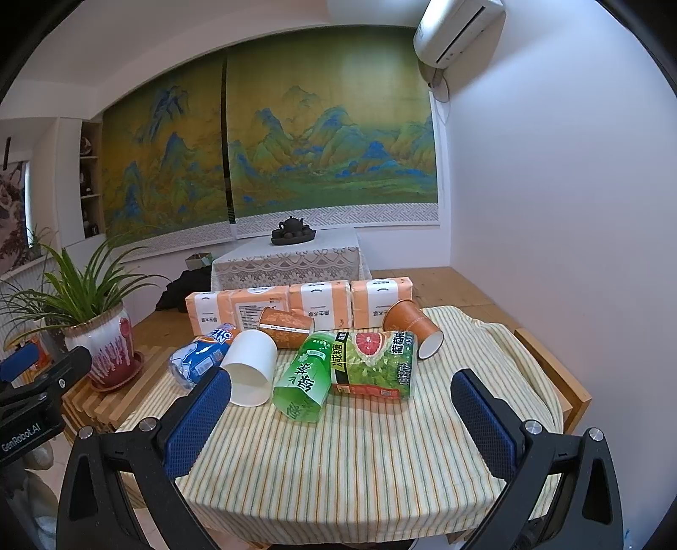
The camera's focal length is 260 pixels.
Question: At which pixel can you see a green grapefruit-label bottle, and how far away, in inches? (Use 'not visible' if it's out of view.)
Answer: [374, 366], 11.0 in

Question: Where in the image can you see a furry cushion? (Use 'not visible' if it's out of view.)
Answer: not visible

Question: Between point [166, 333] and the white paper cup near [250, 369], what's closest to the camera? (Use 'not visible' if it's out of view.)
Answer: the white paper cup near [250, 369]

